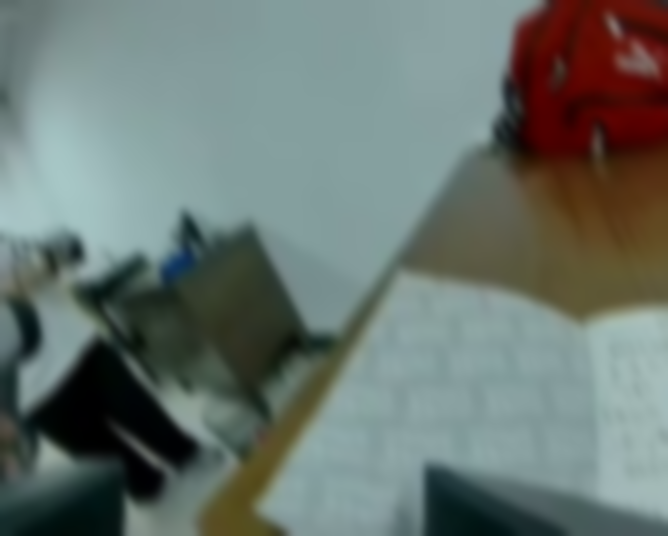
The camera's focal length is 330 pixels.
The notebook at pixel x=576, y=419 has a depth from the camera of 0.17 m.
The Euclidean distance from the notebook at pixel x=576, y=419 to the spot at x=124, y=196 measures 2.29 m.
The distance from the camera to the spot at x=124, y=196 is 1.85 m.
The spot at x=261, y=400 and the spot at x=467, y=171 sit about 1.20 m from each other.
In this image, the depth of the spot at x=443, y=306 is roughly 0.25 m.
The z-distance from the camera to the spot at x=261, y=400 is 1.39 m.
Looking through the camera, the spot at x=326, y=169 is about 1.14 m away.
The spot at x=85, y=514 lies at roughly 0.05 m from the camera.
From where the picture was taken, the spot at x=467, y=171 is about 0.74 m away.
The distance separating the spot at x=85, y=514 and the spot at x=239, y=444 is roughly 1.35 m.
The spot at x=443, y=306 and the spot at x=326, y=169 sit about 0.97 m from each other.
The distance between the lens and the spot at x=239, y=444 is 1.19 m.
